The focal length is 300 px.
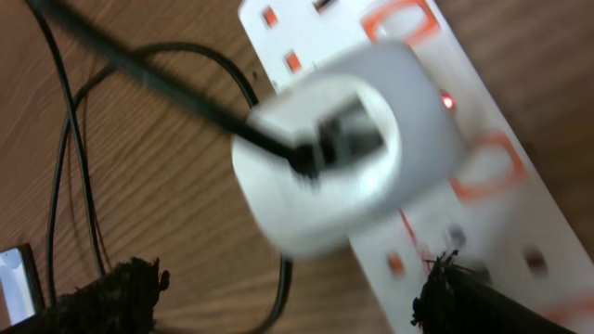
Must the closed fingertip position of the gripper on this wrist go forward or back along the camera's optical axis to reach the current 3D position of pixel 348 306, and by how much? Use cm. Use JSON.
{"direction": "forward", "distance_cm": 5.3}

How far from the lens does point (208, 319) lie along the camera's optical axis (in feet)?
0.645

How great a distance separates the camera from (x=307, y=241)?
0.296 feet

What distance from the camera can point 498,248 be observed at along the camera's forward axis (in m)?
0.094

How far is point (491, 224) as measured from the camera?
9.4cm

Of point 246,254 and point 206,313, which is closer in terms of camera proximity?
point 246,254

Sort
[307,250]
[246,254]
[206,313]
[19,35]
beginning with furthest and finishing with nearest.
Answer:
1. [19,35]
2. [206,313]
3. [246,254]
4. [307,250]

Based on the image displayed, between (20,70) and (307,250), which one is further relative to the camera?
(20,70)

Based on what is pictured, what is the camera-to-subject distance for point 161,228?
8.29 inches

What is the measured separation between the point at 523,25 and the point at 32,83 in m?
0.371

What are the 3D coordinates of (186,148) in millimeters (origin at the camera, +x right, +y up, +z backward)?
(-69, 11, -191)

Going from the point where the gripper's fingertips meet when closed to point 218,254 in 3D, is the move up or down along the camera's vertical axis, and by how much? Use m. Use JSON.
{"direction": "down", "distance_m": 0.020}

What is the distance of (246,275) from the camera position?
17.7 cm

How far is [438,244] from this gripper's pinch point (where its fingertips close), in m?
0.050

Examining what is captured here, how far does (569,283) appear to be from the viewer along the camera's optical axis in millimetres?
88

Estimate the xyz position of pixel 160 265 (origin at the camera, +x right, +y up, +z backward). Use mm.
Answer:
(-97, -72, -215)

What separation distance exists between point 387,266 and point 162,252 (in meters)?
0.165

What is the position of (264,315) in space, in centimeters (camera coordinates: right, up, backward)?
(-1.7, -8.7, -17.4)

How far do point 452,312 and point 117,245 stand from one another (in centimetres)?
24.3

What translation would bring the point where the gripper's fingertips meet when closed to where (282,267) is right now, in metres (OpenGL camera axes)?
(-0.006, -0.020, -0.067)

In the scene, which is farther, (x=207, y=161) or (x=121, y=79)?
(x=121, y=79)

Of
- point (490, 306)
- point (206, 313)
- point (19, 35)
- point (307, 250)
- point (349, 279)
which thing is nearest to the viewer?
point (490, 306)

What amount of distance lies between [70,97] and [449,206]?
0.267 meters

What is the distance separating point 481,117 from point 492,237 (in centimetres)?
3.8

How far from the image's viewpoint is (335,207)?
81 mm

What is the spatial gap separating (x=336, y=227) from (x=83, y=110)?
0.818 ft

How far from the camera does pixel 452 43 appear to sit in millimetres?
99
